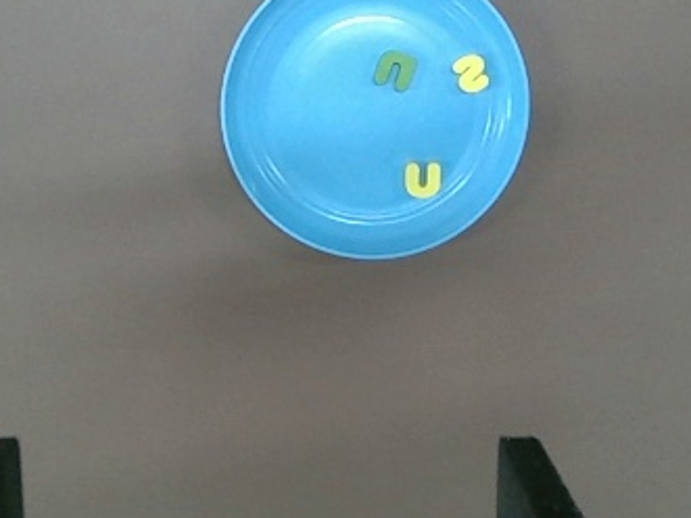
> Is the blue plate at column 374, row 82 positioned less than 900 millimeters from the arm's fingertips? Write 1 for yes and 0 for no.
1
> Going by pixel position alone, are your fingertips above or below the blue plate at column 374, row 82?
below
